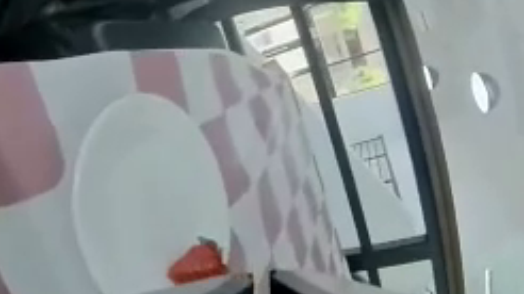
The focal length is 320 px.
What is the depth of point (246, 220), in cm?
34.9
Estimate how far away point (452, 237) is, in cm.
74.4
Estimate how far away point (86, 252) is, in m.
0.16
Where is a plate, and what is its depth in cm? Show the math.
Location: (145, 177)
Edge pixels: (114, 103), (168, 265)
Apparent span = √((168 − 114)² + (265 − 103)²) = 171 px
Physical span ≈ 12.2 cm
Distance = focal length × physical span / apparent span = 320 × 12.2 / 171 = 22.8 cm
